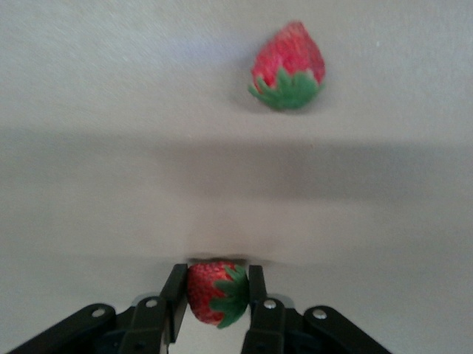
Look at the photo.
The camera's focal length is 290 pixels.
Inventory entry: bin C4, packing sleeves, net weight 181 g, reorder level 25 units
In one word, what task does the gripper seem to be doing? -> Grasping
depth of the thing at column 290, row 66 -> 10.9cm
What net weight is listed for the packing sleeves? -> 181 g
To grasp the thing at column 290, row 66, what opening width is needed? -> 3.1cm
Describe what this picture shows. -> A black two-fingered gripper holds one red strawberry with green leaves between its fingertips, while another strawberry lies on a plain pale surface.
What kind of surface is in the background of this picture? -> A plain, pale greyish surface
